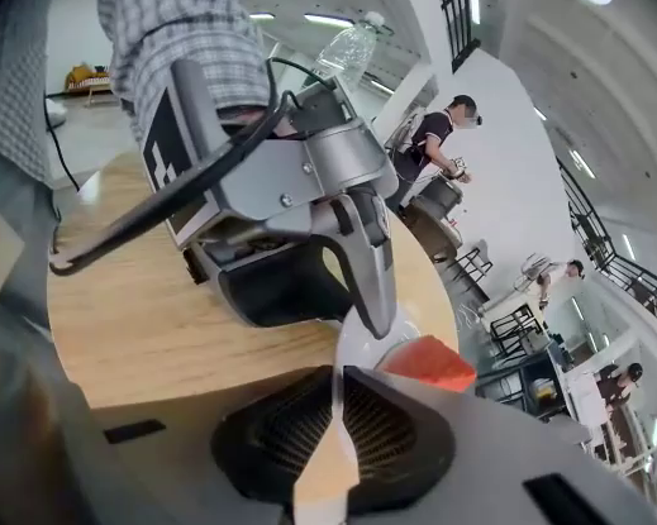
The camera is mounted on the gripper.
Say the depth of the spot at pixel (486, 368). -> 1578 mm
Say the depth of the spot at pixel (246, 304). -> 118 mm
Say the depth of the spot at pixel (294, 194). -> 99 mm
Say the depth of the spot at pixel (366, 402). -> 62 mm
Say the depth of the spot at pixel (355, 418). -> 69 mm
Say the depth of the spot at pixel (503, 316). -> 2176 mm
